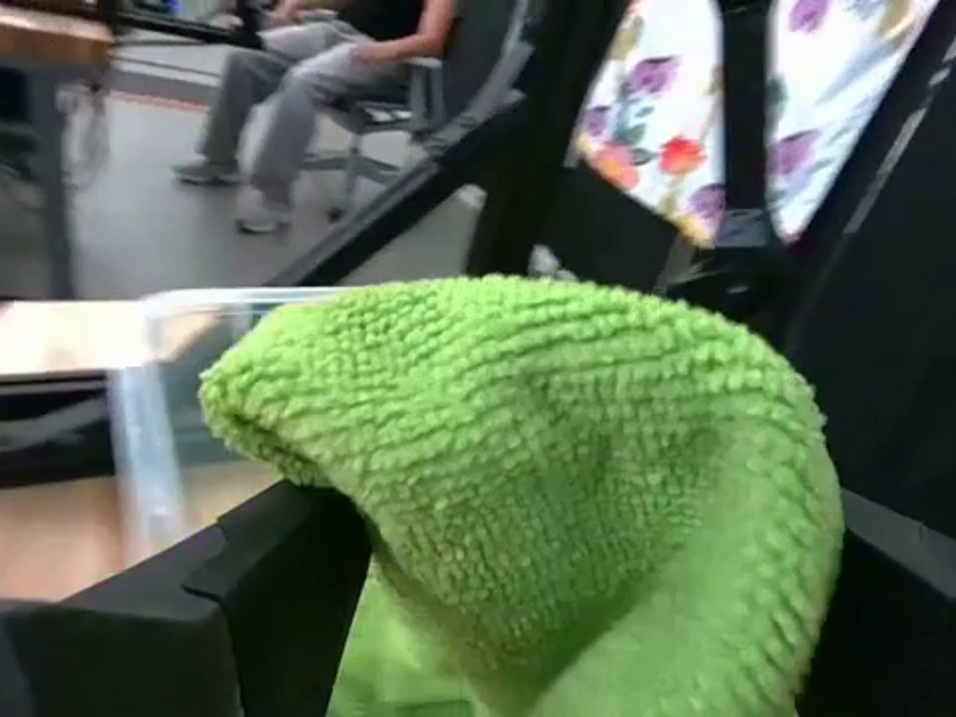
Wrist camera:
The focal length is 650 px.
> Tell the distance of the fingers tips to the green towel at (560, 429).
36 mm
